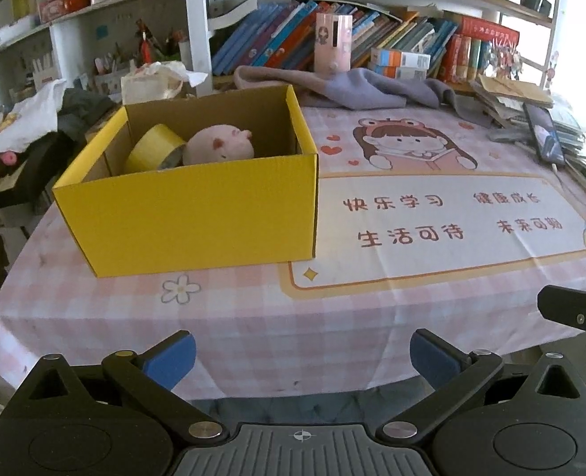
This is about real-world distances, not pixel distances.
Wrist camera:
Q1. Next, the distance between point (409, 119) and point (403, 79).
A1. 12.7cm

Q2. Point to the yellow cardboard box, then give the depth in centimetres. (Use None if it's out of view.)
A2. (196, 208), 26.8cm

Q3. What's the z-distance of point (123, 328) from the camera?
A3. 28.0cm

